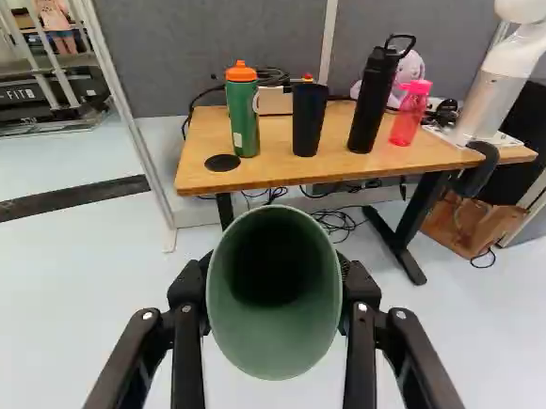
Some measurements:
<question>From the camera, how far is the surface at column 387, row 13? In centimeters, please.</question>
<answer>92.3</answer>
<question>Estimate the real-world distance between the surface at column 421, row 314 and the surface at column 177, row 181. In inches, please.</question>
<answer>44.8</answer>
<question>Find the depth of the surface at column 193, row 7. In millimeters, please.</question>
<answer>811</answer>
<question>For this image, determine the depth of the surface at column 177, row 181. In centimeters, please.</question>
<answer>53.2</answer>
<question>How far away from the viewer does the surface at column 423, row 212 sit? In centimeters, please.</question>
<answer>104.6</answer>
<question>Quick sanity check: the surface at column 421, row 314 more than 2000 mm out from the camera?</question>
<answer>no</answer>
